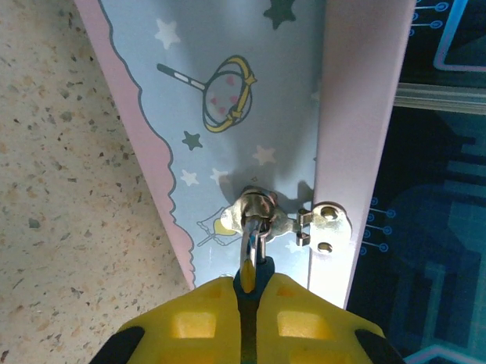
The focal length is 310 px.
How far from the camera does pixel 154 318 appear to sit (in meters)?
0.066

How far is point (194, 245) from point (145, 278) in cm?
4.9

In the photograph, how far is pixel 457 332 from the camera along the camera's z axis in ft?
1.790

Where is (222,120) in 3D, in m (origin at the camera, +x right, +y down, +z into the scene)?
(-0.005, -0.016, 0.079)

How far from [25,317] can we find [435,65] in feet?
2.376

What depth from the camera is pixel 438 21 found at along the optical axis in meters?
0.501

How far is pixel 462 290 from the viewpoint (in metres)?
0.560

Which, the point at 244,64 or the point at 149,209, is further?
the point at 149,209

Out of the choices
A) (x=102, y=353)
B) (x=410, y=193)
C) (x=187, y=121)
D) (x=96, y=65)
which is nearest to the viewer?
(x=102, y=353)

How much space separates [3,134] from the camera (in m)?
0.082

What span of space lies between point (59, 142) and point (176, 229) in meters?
0.048

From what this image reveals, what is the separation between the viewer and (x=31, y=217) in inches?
3.67

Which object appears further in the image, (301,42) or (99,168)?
(99,168)

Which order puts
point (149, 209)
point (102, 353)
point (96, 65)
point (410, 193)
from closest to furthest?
point (102, 353)
point (96, 65)
point (149, 209)
point (410, 193)

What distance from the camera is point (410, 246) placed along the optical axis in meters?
0.610

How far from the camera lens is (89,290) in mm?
119

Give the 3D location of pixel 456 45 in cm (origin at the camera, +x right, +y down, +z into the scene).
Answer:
(38.0, -24.3, 53.6)

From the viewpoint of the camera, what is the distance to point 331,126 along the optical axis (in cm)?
6.9

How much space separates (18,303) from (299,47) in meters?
0.110

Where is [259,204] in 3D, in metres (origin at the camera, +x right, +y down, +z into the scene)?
(0.005, 0.007, 0.090)

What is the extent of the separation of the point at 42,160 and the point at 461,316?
0.698m

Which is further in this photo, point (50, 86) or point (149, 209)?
point (149, 209)

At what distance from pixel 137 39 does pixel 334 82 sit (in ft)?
0.152
